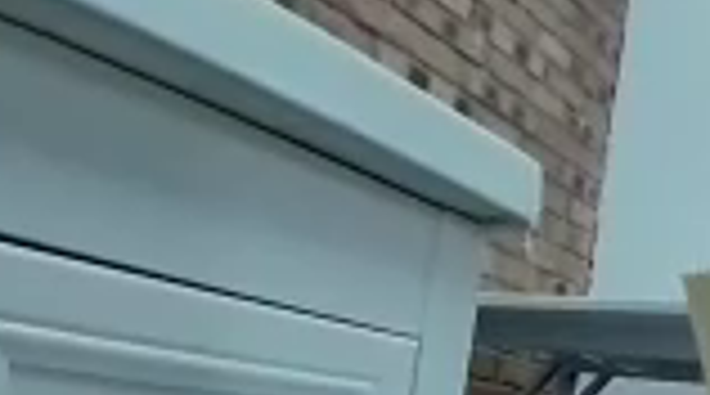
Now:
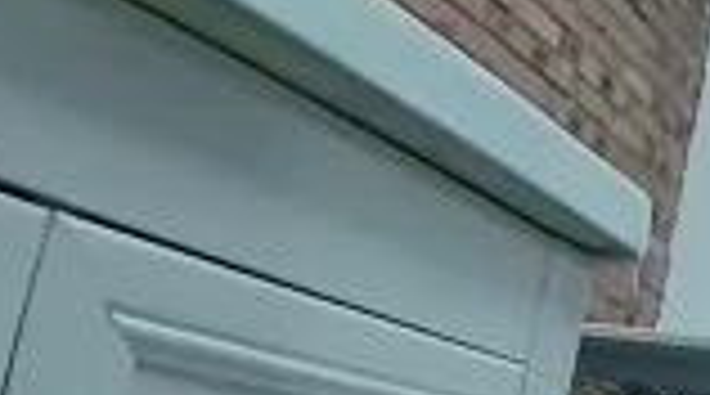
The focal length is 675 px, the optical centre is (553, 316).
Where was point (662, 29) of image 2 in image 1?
out of view
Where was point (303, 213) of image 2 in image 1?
[170, 203]
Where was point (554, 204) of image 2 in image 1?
[439, 178]
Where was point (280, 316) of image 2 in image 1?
[160, 309]
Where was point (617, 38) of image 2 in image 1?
[531, 5]
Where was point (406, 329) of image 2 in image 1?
[288, 312]
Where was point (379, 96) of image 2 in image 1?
[235, 81]
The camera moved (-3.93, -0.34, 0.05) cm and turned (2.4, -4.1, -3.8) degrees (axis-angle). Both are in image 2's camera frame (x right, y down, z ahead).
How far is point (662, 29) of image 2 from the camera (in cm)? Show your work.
Same point in image 1: out of view, so can't triangulate
Estimated depth ≈ 129.8 cm
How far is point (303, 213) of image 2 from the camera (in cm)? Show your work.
Same point in image 1: (170, 203)
Lens distortion: too large to triangulate
Estimated depth ≈ 31.9 cm
